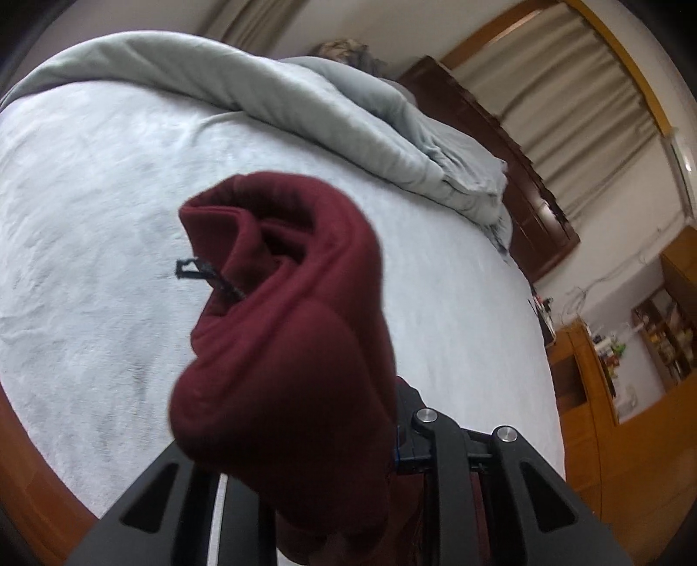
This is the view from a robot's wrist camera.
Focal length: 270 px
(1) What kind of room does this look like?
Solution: A bedroom
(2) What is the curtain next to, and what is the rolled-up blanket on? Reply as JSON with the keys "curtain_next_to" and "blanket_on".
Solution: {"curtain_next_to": "headboard", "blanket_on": "bed"}
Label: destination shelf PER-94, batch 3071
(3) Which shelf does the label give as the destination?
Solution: PER-94
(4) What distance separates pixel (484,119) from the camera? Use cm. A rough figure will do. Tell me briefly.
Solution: I'd say 123 cm.
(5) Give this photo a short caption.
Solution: Gripper holding a maroon garment
